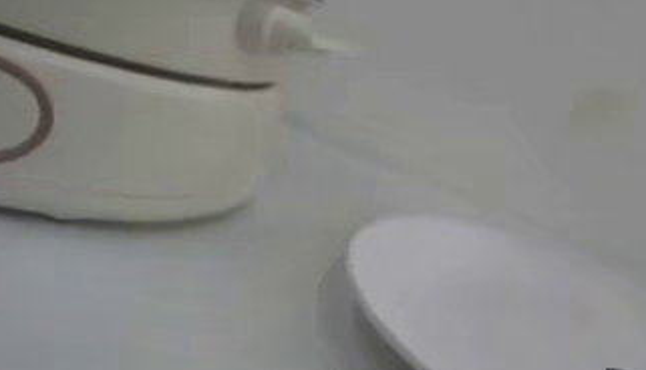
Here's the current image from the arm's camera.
Check whether the distance from the camera to the spot at (164, 175) is below 20 cm. Return JSON.
Answer:
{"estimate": false}
i need the depth for the spot at (153, 163)
I need it in centimeters. No need to be exact. Return JSON.
Answer:
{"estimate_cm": 37}
The spot at (626, 298) is how far from the camera in centimeters? No need to be exact. Return JSON.
Answer:
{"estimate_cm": 50}
